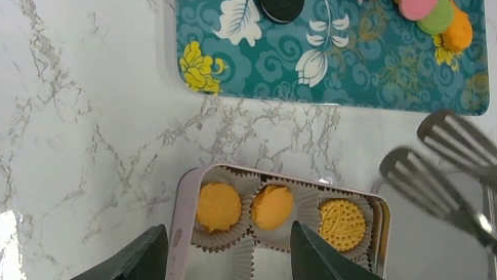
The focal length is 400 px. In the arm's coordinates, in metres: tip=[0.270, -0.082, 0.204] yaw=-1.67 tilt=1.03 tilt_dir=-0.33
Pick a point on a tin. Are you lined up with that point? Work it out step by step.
Tin: at (384, 244)
Where the gripper would land, going straight down: (146, 228)
Offset right in the image ≈ 0.204 m
Offset up in the image ≈ -0.016 m
Image right, in the arm's axes = (cos(yaw), sin(yaw)) = (cos(-1.67), sin(-1.67)) = (-0.099, -0.995)
Image up, in the arm's axes = (-sin(yaw), cos(yaw)) = (0.995, -0.099)
Move = offset right · image right + offset up · image up = 0.204 · (-0.099, -0.995) + (-0.016) · (0.995, -0.099) = (-0.036, -0.201) m
New position = tip + move = (0.270, -0.082) + (-0.036, -0.201) = (0.234, -0.283) m
Distance to move = √((-0.036)² + (-0.201)²) = 0.204 m
Lined up (within 0.02 m)? 0.204 ≥ 0.02, so no
